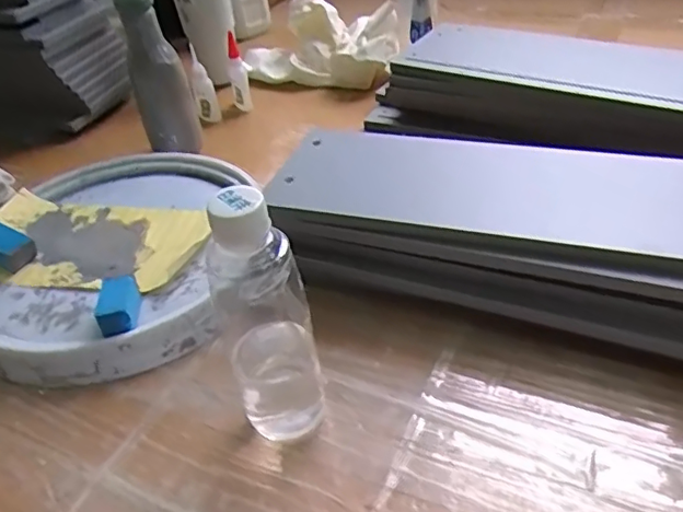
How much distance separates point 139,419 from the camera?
1.541 feet

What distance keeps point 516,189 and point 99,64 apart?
578 millimetres

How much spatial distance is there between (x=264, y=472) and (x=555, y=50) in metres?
0.604

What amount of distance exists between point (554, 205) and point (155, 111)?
485mm

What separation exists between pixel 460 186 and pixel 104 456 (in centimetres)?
47.2

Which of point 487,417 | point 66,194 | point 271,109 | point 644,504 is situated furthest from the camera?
point 271,109

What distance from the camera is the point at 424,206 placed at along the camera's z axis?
71.7 cm

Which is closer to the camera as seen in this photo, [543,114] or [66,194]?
[66,194]

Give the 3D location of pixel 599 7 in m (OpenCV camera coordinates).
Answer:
(0.422, -0.408, 1.030)

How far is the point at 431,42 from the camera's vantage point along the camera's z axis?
768 millimetres

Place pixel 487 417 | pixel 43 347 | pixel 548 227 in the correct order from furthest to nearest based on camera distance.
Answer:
pixel 548 227 > pixel 43 347 > pixel 487 417

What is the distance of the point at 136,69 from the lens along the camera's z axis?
70.0cm

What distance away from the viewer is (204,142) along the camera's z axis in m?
0.817

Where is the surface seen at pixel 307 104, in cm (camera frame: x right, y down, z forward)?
(-4.8, -21.2, 88.2)

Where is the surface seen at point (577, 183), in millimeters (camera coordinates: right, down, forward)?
(282, -87, 752)

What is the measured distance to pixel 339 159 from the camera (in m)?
0.624

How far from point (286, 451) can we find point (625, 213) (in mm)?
535

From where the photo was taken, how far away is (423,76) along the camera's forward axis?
736 millimetres

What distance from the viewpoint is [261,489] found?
1.363ft

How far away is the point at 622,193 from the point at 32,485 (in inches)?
26.58

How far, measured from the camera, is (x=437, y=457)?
16.60 inches

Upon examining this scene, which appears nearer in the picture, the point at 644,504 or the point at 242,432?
the point at 644,504
